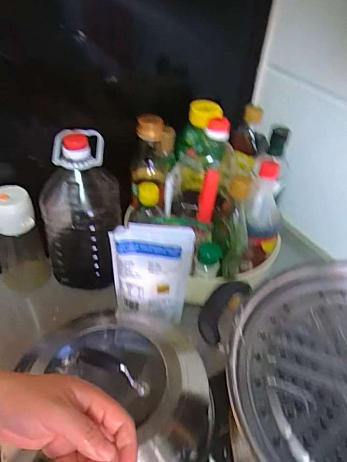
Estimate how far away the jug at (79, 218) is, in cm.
64.3
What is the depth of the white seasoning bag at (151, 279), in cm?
56.9
